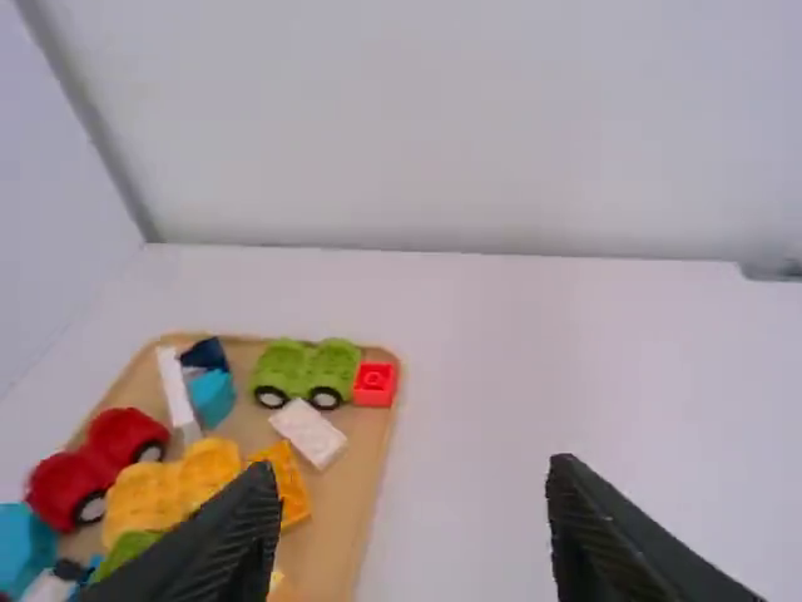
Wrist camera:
At what distance from the camera does the white brick seen at 310,433 appear, in mm? 388
From the fingertips, how far forward (along the gripper axis) is the small red brick seen at 374,383, in mm? 278
How far must the arm move sideways so the gripper is aligned with the small red brick seen at 374,383, in mm? Positive means left. 33
